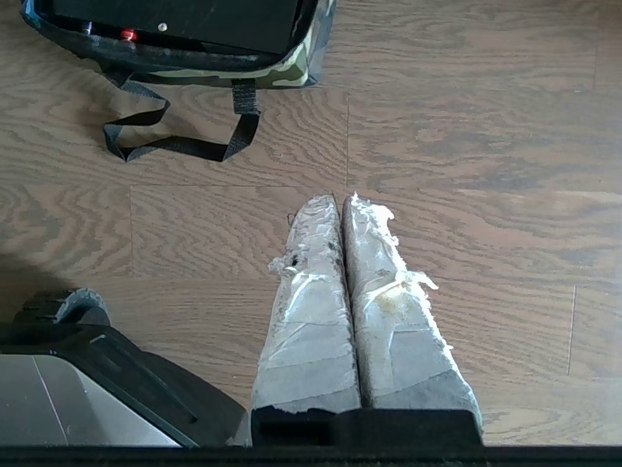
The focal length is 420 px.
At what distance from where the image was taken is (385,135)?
1.832 ft

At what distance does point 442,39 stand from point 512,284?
13.44 inches

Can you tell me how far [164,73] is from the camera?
17.06 inches

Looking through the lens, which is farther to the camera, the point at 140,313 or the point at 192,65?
the point at 140,313

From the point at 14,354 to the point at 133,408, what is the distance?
0.343 ft

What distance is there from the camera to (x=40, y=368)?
33.1cm

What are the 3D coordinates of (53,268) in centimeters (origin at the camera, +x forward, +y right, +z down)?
(58.3, -36.9, 5.0)

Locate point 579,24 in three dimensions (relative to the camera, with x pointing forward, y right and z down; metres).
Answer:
(0.543, 0.349, -0.272)

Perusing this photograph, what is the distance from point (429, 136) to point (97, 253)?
1.595ft

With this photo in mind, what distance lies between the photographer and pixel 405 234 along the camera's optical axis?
0.569m

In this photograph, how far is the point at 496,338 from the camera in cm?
57.9

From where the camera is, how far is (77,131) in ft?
1.855

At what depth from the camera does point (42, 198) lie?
574mm

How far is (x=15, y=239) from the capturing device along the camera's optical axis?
580 mm

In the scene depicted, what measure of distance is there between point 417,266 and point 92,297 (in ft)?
1.452

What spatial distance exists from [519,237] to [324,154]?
11.33 inches

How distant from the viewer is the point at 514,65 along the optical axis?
1.799ft

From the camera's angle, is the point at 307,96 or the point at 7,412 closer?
the point at 7,412

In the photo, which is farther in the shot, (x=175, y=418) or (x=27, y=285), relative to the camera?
(x=27, y=285)

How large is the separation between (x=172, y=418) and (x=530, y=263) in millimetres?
485

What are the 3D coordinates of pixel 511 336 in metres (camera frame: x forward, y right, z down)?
(0.579, 0.278, 0.144)
